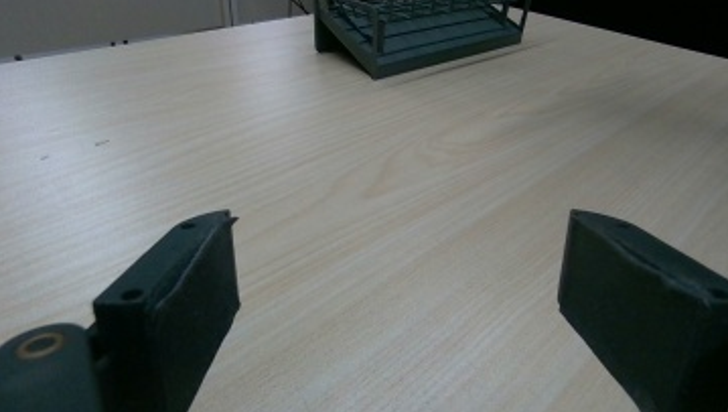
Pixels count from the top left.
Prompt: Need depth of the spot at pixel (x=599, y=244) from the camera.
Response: 0.08 metres

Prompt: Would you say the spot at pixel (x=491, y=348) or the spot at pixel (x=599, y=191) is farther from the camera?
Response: The spot at pixel (x=599, y=191)

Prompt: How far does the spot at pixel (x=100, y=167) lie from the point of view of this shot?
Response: 0.26 metres

